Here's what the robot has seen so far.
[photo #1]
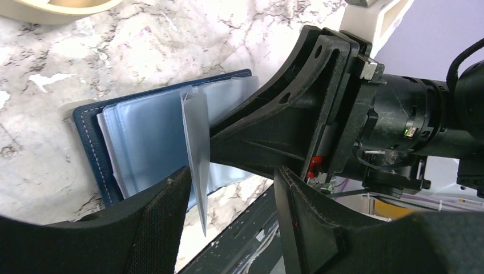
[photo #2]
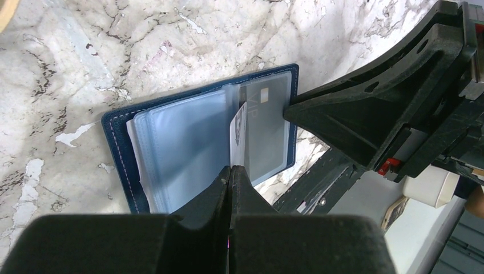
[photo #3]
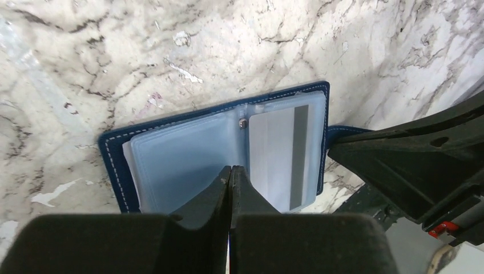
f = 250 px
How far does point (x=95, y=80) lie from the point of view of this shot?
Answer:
I'd say 11 centimetres.
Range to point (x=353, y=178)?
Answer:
I'd say 26 centimetres.
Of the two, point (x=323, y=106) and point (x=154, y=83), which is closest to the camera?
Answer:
Going with point (x=154, y=83).
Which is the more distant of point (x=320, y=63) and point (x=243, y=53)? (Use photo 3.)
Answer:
point (x=320, y=63)
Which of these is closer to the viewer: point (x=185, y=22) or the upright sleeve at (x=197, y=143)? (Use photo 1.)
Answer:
The upright sleeve at (x=197, y=143) is closer.
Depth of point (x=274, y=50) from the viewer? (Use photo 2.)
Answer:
Around 19 centimetres.
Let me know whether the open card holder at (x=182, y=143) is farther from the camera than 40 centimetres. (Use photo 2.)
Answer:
No.
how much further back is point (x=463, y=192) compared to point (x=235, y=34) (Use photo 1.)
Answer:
It's 9 centimetres deeper.
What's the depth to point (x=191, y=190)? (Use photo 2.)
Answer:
18 centimetres from the camera.
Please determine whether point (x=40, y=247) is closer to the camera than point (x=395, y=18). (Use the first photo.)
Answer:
Yes.
